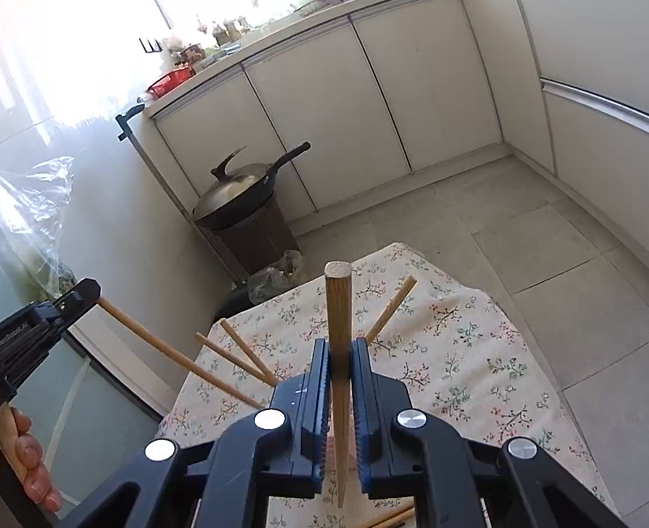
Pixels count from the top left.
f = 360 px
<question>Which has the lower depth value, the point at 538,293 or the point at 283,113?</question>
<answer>That's the point at 538,293.</answer>
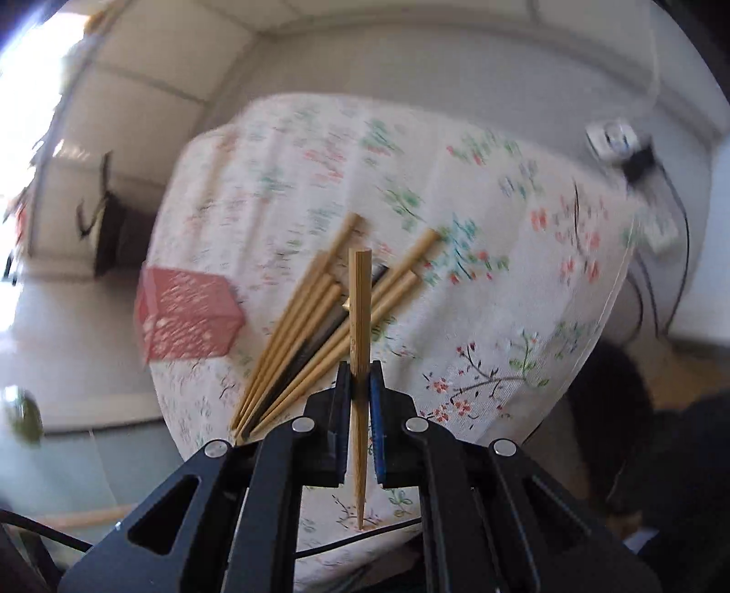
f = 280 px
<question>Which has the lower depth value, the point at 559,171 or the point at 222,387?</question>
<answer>That's the point at 559,171.</answer>
